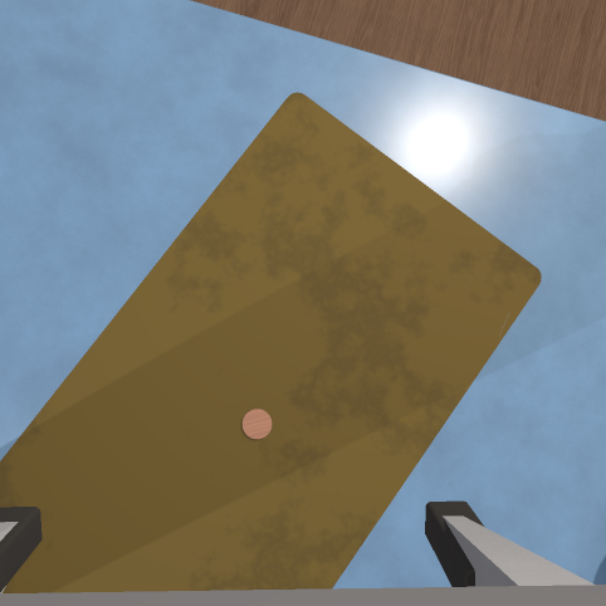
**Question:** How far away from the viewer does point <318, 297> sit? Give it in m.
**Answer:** About 0.428 meters.

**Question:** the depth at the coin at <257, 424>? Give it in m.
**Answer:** About 0.412 meters.

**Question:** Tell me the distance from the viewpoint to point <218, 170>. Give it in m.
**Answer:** About 0.432 meters.

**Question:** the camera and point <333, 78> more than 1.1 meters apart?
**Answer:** Nope.

